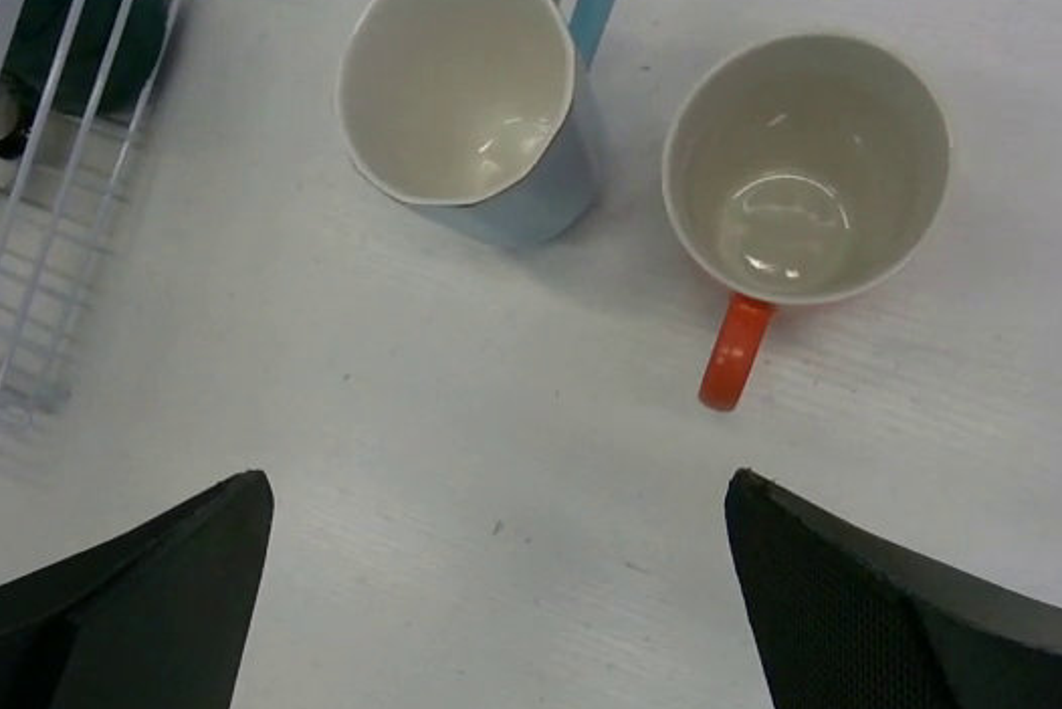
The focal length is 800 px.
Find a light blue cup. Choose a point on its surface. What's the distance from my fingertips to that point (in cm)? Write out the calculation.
Where the fingertips would meet: pixel (493, 465), depth ≈ 14.9 cm
Light blue cup: pixel (465, 95), depth ≈ 30.4 cm
Forward = object depth − fingertip depth = 30.4 − 14.9 = 15.5 cm
Right of the fingertips ≈ -1.2 cm
Down from the fingertips ≈ -12.3 cm
Total distance = √(forward² + right² + down²) = √(15.5² + (-1.2)² + (-12.3)²) = 19.8 cm
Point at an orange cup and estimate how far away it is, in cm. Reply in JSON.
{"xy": [810, 146], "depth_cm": 28.9}
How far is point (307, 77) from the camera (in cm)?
39.0
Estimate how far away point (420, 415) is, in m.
0.365
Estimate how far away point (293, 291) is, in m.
0.387
